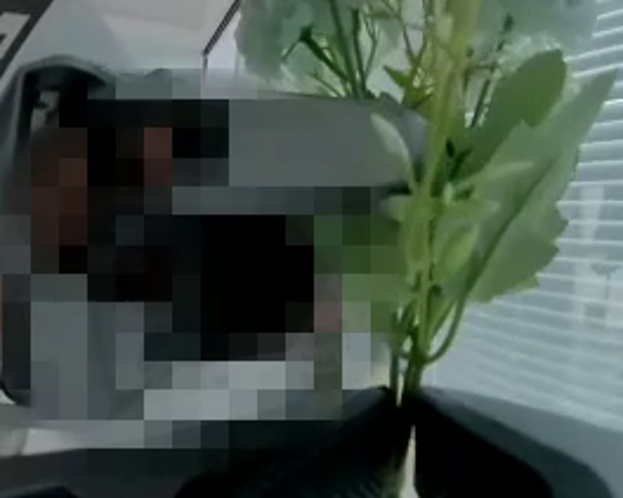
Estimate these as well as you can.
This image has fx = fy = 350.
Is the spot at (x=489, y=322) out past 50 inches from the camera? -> no
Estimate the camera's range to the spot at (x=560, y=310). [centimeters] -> 39.5 centimeters
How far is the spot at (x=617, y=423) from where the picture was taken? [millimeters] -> 325 millimeters
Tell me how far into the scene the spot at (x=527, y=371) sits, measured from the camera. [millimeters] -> 445 millimeters
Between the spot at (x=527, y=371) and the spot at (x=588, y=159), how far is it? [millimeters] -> 317 millimeters
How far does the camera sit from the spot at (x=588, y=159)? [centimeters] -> 34.3 centimeters
